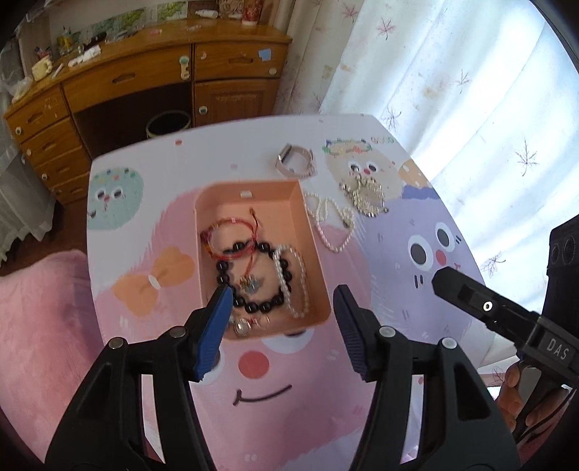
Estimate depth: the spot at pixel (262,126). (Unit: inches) Somewhere near 15.5 in.
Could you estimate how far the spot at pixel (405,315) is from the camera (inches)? It's 11.1 in away.
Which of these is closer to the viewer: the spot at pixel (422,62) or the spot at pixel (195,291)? The spot at pixel (195,291), it seems.
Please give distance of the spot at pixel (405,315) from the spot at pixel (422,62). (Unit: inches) Straight line: 20.3 in.
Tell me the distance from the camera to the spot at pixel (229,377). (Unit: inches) 8.0 in, roughly.
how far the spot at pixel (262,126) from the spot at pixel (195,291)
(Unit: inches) Straight line: 12.3 in.
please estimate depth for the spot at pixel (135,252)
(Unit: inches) About 9.4 in.
